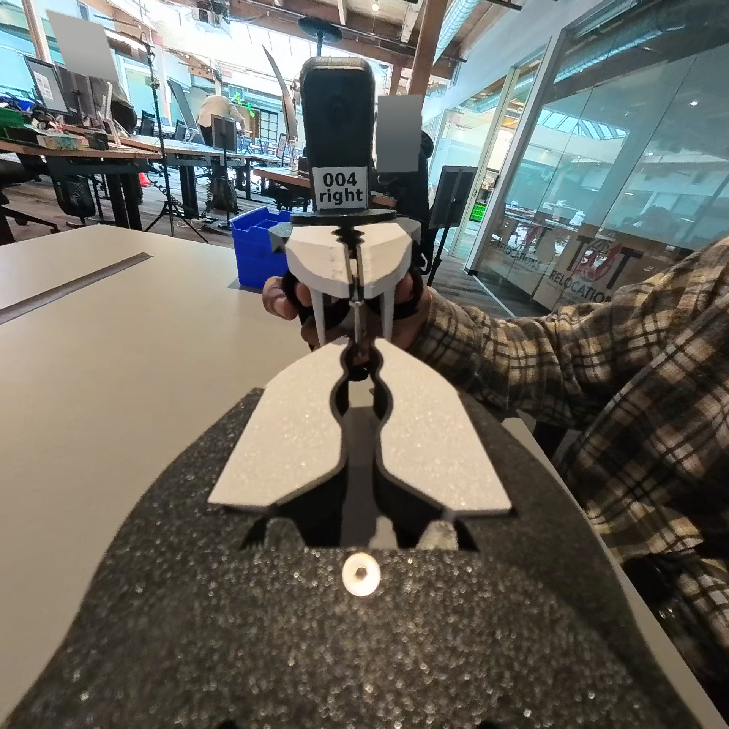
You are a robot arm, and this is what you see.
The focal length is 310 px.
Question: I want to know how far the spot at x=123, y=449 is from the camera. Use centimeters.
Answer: From the lens, the spot at x=123, y=449 is about 22.9 cm away.

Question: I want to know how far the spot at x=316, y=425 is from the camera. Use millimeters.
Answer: The depth of the spot at x=316, y=425 is 82 mm.

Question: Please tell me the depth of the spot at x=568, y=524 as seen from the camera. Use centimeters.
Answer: The distance between the lens and the spot at x=568, y=524 is 6.1 cm.

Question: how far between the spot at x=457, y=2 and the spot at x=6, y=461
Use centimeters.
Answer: The estimated distance from the spot at x=6, y=461 to the spot at x=457, y=2 is 533.2 cm.

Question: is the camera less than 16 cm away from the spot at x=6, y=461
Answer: No.

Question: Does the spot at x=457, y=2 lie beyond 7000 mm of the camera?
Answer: No.

